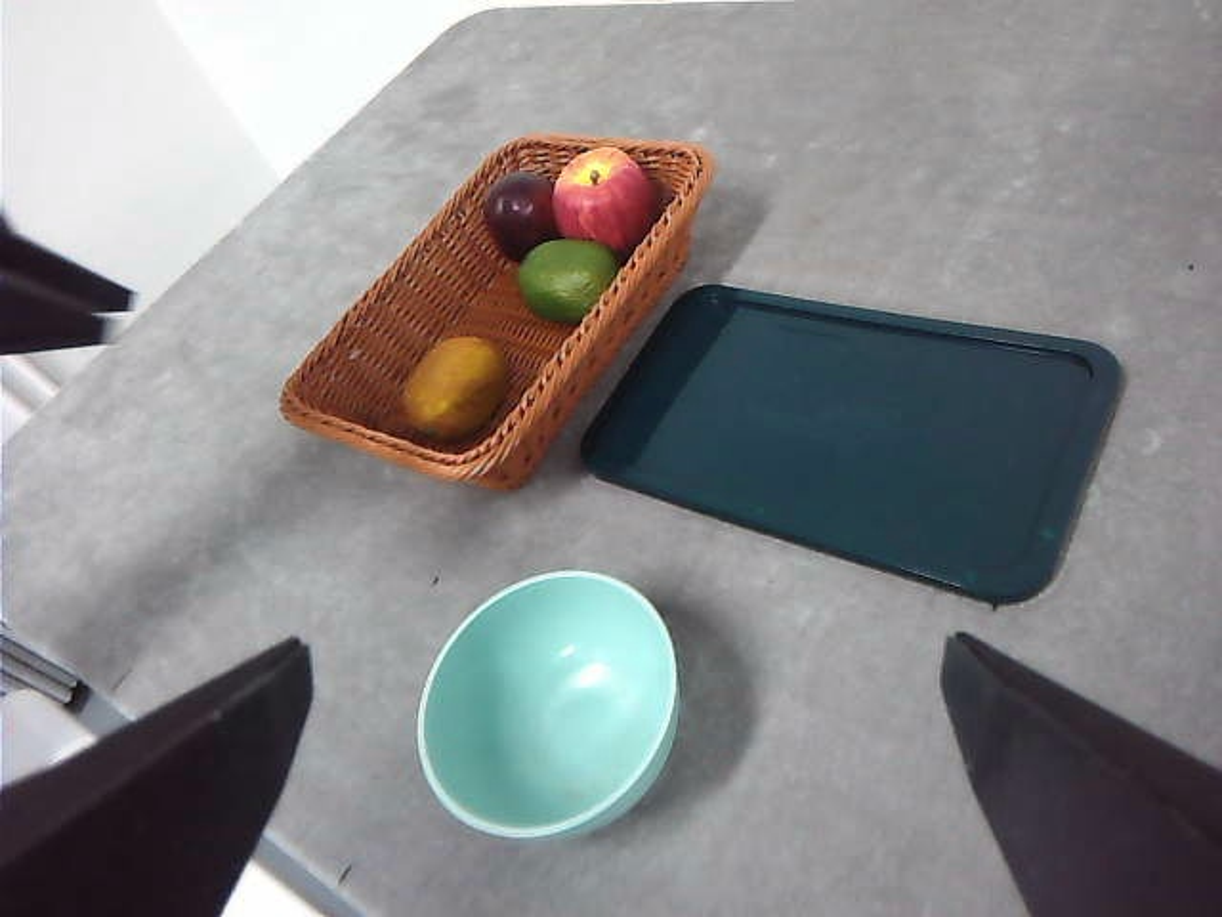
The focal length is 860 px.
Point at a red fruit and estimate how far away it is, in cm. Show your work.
Pixel: (604, 199)
Endpoints: (592, 239), (621, 152)
Size in pixels = √((621 − 592)² + (239 − 152)²) = 92 px
True size ≈ 6.2 cm
Distance = focal length × true size / size in pixels = 860 × 6.2 / 92 = 58.0 cm
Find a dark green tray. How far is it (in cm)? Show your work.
Pixel: (919, 447)
Endpoints: (643, 350), (1083, 485)
Size in pixels = √((1083 − 643)² + (485 − 350)²) = 460 px
True size ≈ 26.5 cm
Distance = focal length × true size / size in pixels = 860 × 26.5 / 460 = 49.5 cm
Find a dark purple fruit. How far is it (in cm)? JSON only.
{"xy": [520, 218], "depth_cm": 59.6}
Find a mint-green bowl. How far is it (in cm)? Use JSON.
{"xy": [548, 705], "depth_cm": 42.4}
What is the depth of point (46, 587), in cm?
60.6
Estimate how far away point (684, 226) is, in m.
0.58
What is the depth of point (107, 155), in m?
1.30
